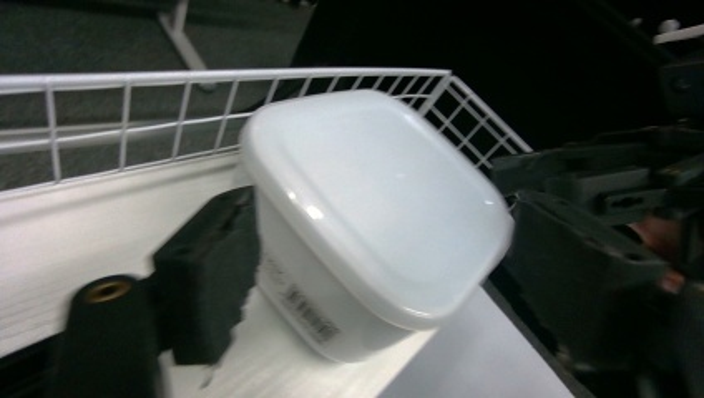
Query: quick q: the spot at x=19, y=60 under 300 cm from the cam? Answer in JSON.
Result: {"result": true}
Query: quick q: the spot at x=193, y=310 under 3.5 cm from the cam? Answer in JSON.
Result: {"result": false}
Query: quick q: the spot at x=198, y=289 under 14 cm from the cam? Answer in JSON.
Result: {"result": true}
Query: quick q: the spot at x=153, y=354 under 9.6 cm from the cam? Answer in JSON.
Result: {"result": true}
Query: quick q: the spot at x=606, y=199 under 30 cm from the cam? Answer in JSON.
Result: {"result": true}
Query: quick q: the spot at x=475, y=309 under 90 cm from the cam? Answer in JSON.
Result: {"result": true}
